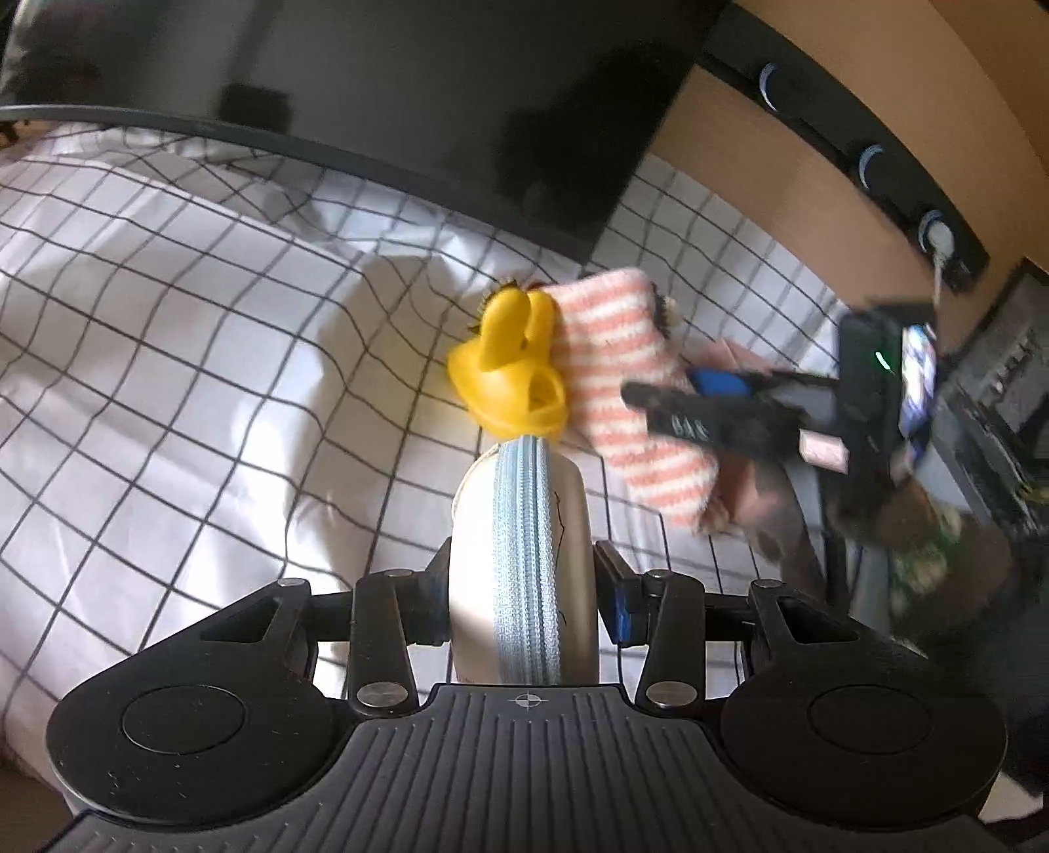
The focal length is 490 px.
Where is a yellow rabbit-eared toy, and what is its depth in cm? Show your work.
Position in the image: (511, 367)
Endpoints: (448, 373), (548, 360)
Apparent span = √((548 − 448)² + (373 − 360)²) = 101 px
Physical span ≈ 7.1 cm
Distance = focal length × physical span ÷ apparent span = 490 × 7.1 ÷ 101 = 34.4 cm
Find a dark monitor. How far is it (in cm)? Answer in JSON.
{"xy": [426, 98], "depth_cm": 30.0}
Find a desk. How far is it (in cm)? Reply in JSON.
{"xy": [163, 314], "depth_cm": 22.5}
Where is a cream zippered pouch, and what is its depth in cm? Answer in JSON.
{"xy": [524, 559], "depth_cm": 9.6}
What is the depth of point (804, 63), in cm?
33.6
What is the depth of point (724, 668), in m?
0.271
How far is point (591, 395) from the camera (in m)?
0.347
